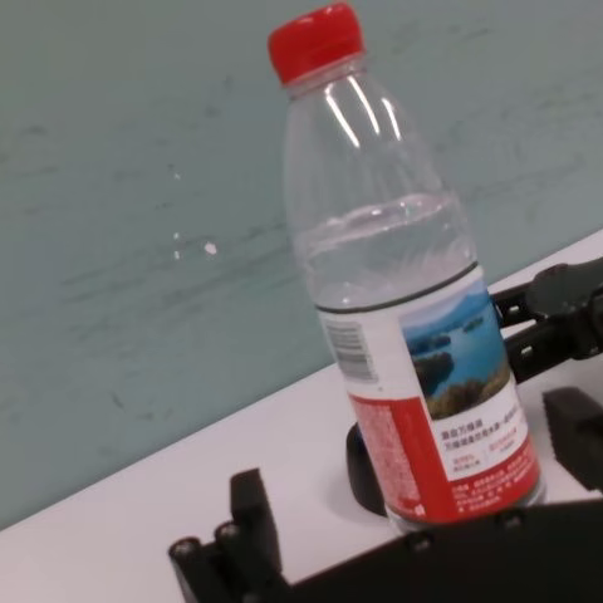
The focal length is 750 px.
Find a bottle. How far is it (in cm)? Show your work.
Position in the image: (383, 245)
Edges: (311, 297), (471, 240)
Span in pixels = √((471 - 311)² + (297 - 240)²) = 170 px
Actual span ≈ 6.0 cm
Distance from the camera = focal length · actual span / span in pixels = 750 · 6.0 / 170 = 26.5 cm
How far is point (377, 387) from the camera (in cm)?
27.6
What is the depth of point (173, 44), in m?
0.534
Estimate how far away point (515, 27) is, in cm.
65.2
